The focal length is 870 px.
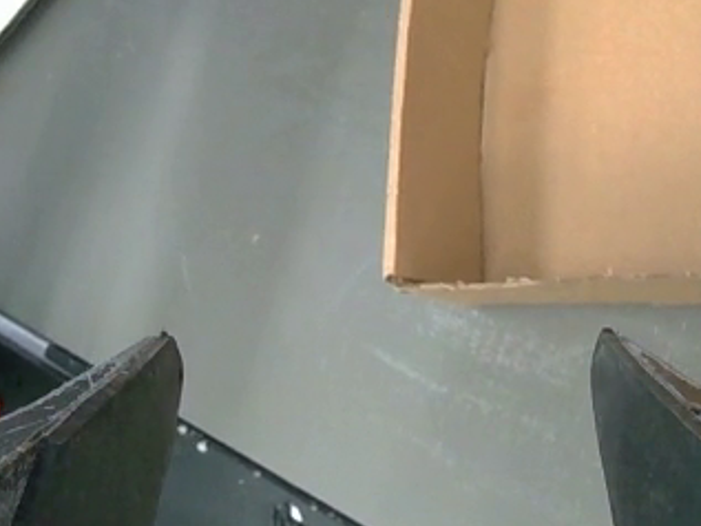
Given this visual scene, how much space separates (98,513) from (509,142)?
290 mm

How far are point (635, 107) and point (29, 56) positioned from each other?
1.404ft

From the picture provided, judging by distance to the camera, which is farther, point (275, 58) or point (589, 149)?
point (275, 58)

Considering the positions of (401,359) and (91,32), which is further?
(91,32)

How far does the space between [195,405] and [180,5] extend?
9.23 inches

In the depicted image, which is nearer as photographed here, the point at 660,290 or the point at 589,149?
the point at 660,290

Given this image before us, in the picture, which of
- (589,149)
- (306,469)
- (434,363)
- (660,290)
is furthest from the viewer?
(306,469)

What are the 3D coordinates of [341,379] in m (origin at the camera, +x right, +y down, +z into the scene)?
(-0.004, 0.053, 0.404)

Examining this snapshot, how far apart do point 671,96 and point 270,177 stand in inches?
8.08

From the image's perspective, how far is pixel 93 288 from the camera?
51.8 cm

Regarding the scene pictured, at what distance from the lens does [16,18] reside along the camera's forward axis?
0.592m

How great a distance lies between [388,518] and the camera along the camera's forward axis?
0.378 meters

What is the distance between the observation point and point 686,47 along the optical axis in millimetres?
332

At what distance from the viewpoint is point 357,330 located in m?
0.403

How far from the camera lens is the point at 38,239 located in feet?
1.829

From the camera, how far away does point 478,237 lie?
1.204ft

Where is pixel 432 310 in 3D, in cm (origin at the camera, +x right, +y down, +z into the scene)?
(3.6, 2.1, 38.1)

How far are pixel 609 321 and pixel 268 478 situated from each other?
0.594 feet

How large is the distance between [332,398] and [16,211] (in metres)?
0.287

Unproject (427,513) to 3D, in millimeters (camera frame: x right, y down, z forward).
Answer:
(33, 106, 367)

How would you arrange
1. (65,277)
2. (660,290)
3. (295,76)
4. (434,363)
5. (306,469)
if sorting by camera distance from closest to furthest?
(660,290), (434,363), (306,469), (295,76), (65,277)

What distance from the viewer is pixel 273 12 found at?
470mm

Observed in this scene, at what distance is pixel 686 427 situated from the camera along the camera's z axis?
0.102m
